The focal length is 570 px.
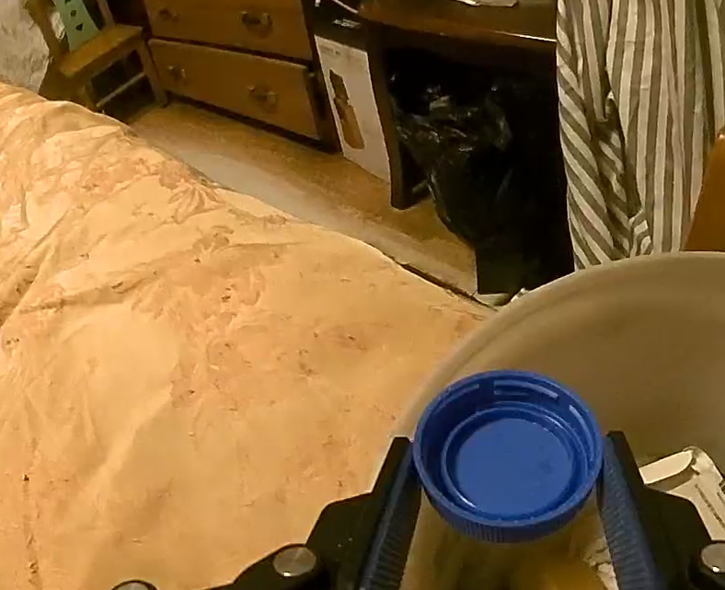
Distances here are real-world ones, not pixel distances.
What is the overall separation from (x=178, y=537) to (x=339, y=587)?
160 millimetres

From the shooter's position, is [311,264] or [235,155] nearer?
[311,264]

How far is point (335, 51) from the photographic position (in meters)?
1.05

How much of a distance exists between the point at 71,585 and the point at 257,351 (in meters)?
0.14

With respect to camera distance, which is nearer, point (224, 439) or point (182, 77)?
point (224, 439)

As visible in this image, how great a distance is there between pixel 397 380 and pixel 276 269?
0.10 meters

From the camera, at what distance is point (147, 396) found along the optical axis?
0.833ft

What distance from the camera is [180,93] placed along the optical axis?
161.2 cm

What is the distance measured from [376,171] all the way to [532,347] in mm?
1036

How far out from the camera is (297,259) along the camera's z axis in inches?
11.59

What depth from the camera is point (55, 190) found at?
1.347 ft

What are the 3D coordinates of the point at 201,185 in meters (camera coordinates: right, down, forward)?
(-0.112, -0.073, 0.368)

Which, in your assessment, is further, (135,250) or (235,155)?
(235,155)

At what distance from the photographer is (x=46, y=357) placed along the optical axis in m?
0.29

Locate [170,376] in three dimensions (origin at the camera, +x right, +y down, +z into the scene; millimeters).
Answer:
(-93, 37, 258)

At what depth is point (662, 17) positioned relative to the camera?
487 millimetres

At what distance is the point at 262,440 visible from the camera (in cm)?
22.8

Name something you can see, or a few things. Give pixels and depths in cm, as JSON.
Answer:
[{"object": "blue bottle cap", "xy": [507, 455], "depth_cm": 11.4}, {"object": "tan-covered bed", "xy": [91, 373], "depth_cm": 27.2}, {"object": "cluttered dark desk", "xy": [469, 15], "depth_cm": 73.2}]
